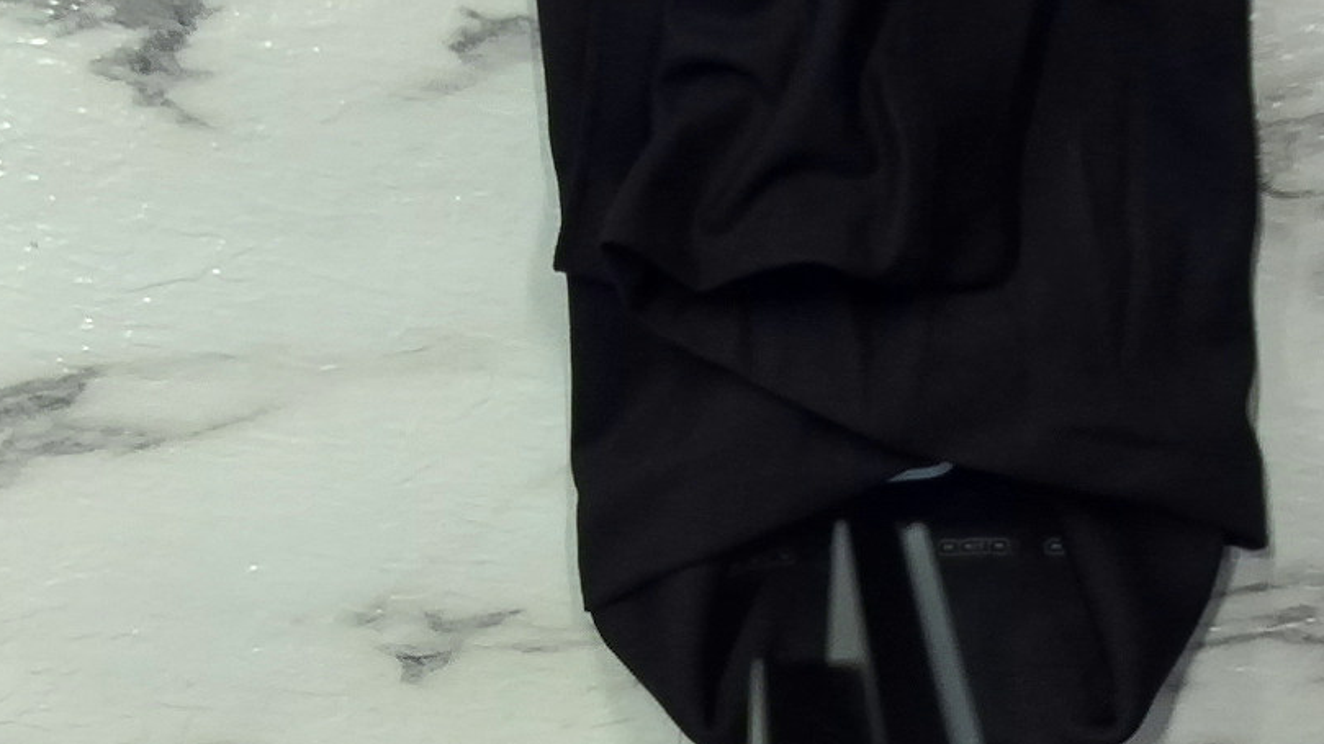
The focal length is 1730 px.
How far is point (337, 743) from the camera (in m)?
0.512
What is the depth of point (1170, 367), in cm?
46.1
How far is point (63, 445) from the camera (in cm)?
48.5
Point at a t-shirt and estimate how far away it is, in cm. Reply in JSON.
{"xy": [920, 372], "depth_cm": 44.8}
